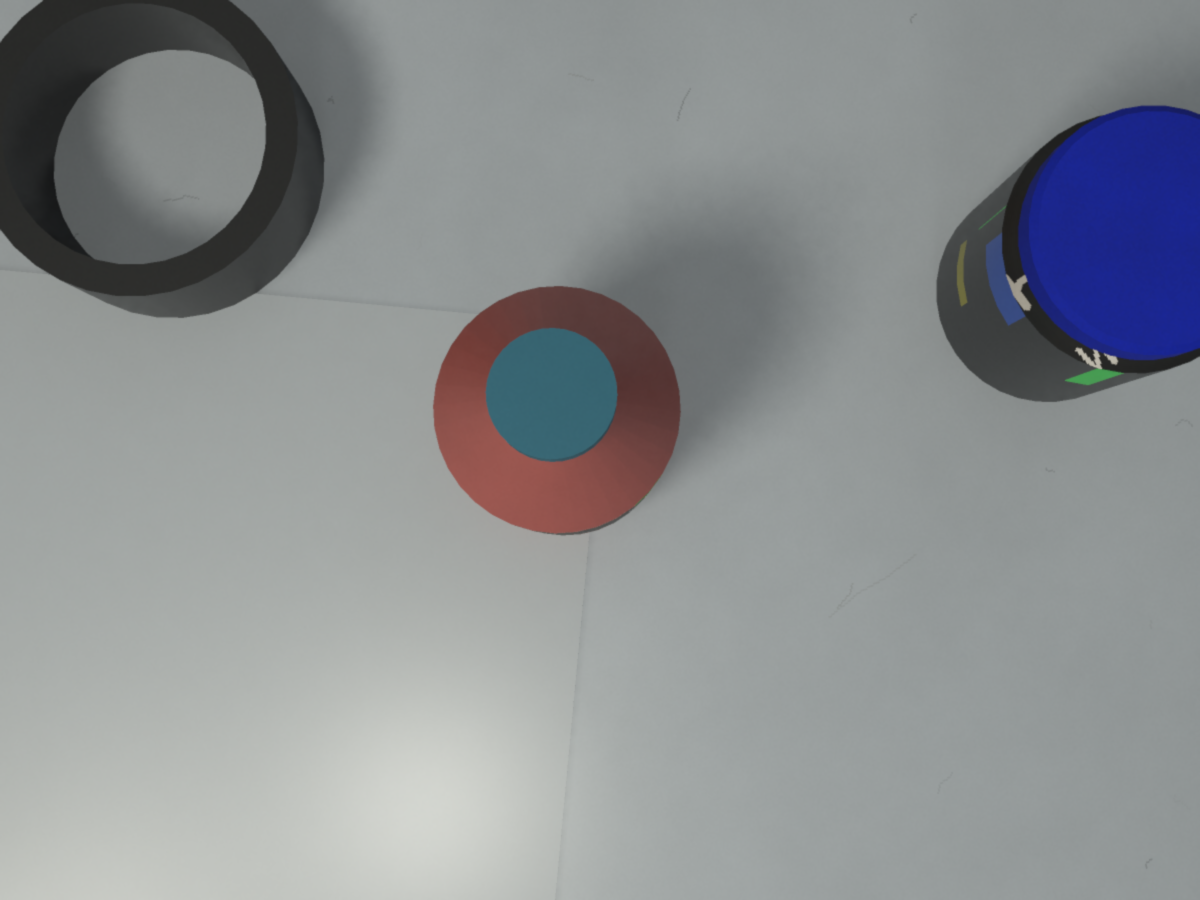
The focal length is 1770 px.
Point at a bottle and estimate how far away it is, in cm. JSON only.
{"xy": [557, 410], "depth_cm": 40.2}
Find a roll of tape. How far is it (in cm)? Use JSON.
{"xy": [64, 71], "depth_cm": 53.5}
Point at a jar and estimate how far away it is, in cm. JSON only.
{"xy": [1082, 261], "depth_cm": 43.7}
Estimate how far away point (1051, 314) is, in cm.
44.6
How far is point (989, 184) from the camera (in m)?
0.556
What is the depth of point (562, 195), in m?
0.556
